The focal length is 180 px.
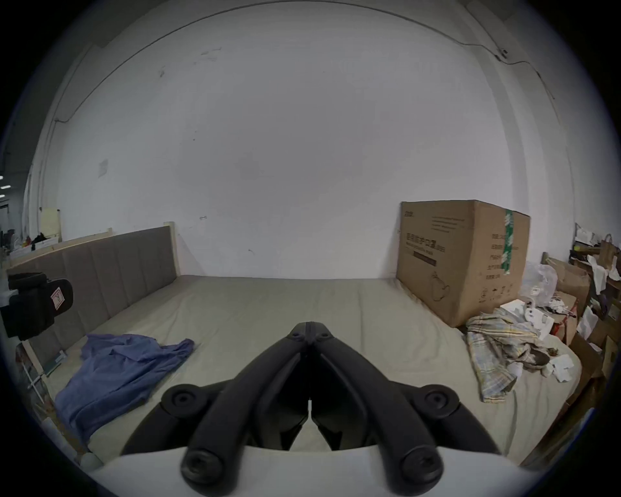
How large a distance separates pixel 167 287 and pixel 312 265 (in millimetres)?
920

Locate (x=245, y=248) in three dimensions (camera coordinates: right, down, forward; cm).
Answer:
(-40.1, -0.4, 108.9)

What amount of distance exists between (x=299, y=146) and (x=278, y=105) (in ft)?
1.076

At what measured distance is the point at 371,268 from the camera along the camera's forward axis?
1127 mm

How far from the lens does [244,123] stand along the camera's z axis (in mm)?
925

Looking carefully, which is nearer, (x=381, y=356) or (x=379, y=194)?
(x=381, y=356)

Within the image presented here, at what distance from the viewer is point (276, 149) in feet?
3.186

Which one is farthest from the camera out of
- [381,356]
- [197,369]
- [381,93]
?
[381,93]

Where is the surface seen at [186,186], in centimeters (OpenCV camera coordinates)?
(-82.1, -41.1, 99.2)

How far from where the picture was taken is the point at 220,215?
1043mm

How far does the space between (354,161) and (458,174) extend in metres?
0.837

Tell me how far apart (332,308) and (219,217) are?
85.4 cm

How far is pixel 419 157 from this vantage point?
3.213ft

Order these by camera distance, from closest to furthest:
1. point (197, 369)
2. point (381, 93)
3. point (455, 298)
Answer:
point (197, 369) < point (455, 298) < point (381, 93)

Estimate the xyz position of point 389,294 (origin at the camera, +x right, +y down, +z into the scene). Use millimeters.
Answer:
(413, 236, 884)

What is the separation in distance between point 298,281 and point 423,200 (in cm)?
97.2

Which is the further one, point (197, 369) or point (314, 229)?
point (314, 229)

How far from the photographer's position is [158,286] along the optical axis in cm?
85.2

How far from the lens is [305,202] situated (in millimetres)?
1042

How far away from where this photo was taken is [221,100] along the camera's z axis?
87.4cm

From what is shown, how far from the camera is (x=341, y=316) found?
693mm

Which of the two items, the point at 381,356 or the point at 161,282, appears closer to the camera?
the point at 381,356

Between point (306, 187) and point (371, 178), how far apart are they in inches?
15.53
